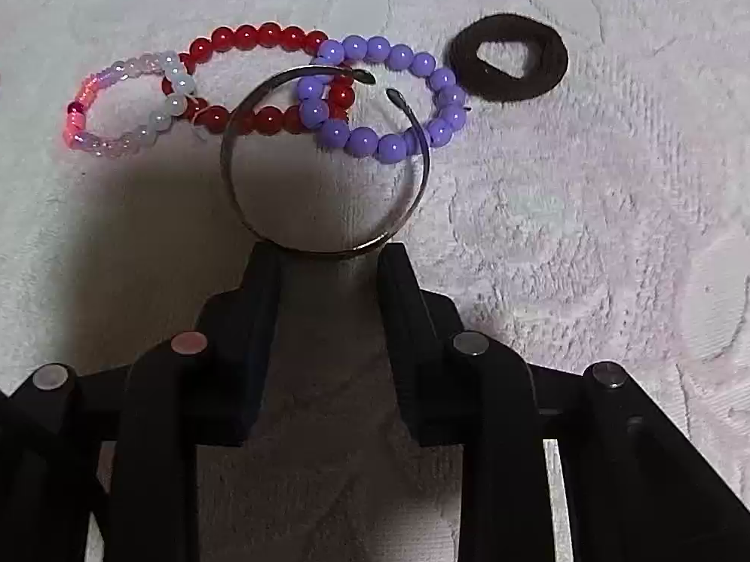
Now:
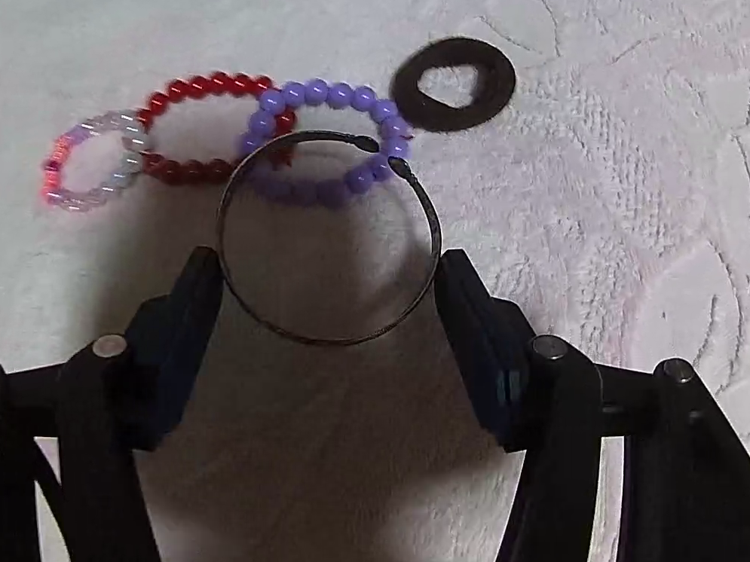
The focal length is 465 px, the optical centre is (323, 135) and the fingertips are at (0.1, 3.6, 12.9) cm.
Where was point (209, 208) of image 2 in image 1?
[258, 158]
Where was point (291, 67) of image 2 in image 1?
[346, 26]
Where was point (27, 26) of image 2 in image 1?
out of view
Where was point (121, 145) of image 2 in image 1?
[159, 90]
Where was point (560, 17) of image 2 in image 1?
[603, 9]
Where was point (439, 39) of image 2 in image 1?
[493, 14]
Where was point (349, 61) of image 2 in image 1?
[405, 26]
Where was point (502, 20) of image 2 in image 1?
[550, 6]
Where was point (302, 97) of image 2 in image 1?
[363, 52]
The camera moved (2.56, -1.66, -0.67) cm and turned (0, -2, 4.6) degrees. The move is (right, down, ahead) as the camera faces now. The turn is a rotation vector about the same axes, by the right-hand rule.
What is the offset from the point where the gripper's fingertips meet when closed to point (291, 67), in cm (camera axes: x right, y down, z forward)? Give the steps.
In image 1: (346, 26)
Lens distortion: small
Without the rotation = (346, 26) rotated by (0, 2, -4.6) degrees = (353, 24)
Shift in x = 353 - 291 = 62 px
Pixels from centre = 353 - 323 = 30 px
Depth = (focal length * move right - pixels from centre * move ahead) / shift = (465 * 2.56 - 30 * (-0.67)) / 62 = (1190.4 - (-20.1)) / 62 = 1210.5 / 62 = 19.5 cm
Right of the camera = (x - centre x) * depth / focal length = (291 - 323) * 19.5 / 465 = -1.3 cm
Down from the camera = (y - centre y) * depth / focal length = (67 - 135) * 19.5 / 465 = -2.9 cm
Offset = (right, down, depth) - fingertips = (-1.3, -2.9, 19.5) - (0.1, 3.6, 12.9) = (-1.4, -6.5, 6.6) cm
Between the fingers? no
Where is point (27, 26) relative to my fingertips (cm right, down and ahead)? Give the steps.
In image 1: out of view, so can't triangulate
Depth: about 26.3 cm
Right of the camera: about -20.1 cm
Down from the camera: about -7.4 cm
Offset = (right, down, depth) - fingertips = (-20.1, -7.4, 26.3) - (0.1, 3.6, 12.9) = (-20.2, -11.0, 13.4) cm
Between the fingers? no
